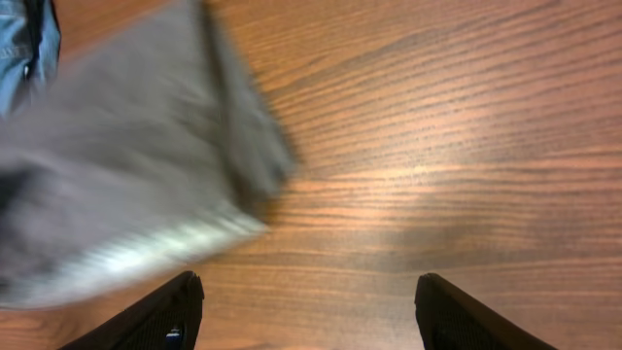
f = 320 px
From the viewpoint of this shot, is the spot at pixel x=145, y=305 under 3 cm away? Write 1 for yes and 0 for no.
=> 0
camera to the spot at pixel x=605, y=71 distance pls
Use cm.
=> approximately 23.2 cm
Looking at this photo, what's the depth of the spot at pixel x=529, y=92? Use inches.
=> approximately 9.8 in
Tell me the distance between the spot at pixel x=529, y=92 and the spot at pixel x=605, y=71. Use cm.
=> approximately 4.9 cm
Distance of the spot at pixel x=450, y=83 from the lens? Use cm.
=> approximately 27.0 cm
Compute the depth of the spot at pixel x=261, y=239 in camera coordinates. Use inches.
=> approximately 12.9 in
